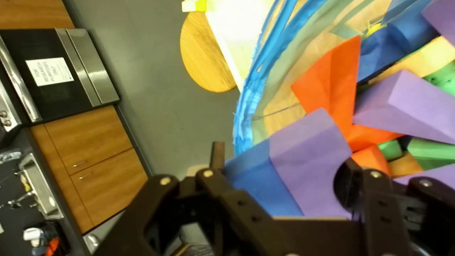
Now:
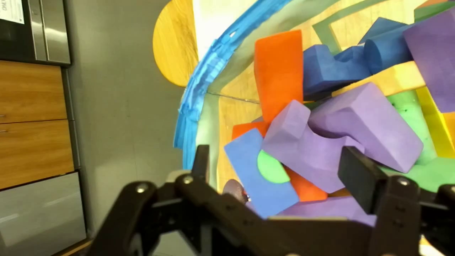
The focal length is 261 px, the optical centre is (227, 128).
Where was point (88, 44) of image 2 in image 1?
[128, 77]
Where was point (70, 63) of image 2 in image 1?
[119, 98]
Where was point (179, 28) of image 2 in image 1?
[202, 41]
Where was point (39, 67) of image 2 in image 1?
[97, 111]
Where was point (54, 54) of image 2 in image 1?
[104, 95]
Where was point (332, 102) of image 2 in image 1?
[369, 97]
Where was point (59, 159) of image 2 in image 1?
[138, 183]
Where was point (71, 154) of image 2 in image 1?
[146, 176]
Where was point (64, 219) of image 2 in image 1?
hidden
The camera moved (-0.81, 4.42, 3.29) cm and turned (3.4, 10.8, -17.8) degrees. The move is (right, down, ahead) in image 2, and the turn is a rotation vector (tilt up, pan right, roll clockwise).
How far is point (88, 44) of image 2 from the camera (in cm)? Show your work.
Match in image 1: (128, 77)
Lens distortion: small
Without the rotation = (128, 77) rotated by (-3.4, -10.8, 17.8) degrees = (90, 51)
Disparity in y = 51 − 44 = 7 px, too small to triangulate
Depth ≈ 204.8 cm
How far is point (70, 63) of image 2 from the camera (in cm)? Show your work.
Match in image 1: (119, 98)
Lens distortion: small
Without the rotation = (119, 98) rotated by (-3.4, -10.8, 17.8) degrees = (72, 69)
Disparity in y = 69 − 63 = 6 px, too small to triangulate
Depth ≈ 215.3 cm
